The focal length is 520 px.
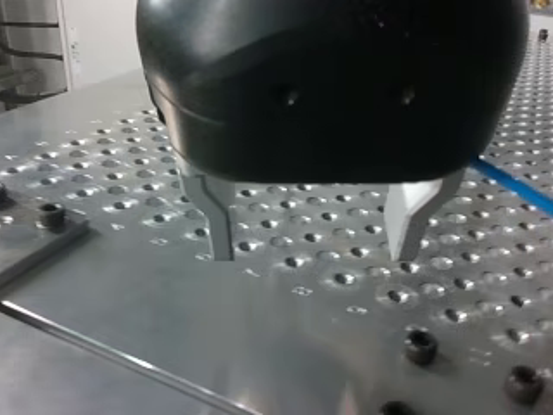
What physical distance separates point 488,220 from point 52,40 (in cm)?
197.4

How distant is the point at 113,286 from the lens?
177mm

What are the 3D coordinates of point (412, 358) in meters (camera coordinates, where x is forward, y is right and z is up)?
(0.157, 0.041, -0.046)

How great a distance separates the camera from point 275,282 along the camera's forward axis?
186 mm

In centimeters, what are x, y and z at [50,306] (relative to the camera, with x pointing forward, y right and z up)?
(16.5, -7.1, -3.1)

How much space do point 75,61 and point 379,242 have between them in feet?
5.373

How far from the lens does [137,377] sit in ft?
0.469

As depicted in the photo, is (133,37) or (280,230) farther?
(133,37)

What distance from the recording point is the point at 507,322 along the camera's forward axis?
177mm

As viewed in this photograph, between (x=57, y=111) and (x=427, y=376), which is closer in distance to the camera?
(x=427, y=376)

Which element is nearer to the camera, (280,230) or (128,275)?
(128,275)

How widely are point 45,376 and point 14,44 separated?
82.68 inches

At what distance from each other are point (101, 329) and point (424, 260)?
12.2 centimetres

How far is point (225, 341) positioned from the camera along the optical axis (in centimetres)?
15.8

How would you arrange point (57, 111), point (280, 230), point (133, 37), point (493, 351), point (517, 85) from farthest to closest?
1. point (133, 37)
2. point (517, 85)
3. point (57, 111)
4. point (280, 230)
5. point (493, 351)

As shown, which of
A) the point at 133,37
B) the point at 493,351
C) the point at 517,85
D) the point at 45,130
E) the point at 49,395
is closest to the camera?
the point at 49,395

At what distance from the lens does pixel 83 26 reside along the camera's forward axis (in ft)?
5.149

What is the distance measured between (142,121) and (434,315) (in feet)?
0.674

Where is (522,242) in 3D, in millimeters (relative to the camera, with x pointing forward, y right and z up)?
(224, 105, -15)

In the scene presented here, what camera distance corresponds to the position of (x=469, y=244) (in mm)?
220

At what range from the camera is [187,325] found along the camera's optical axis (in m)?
0.163

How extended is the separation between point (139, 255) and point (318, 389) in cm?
8.6

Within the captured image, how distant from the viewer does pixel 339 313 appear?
0.571 feet
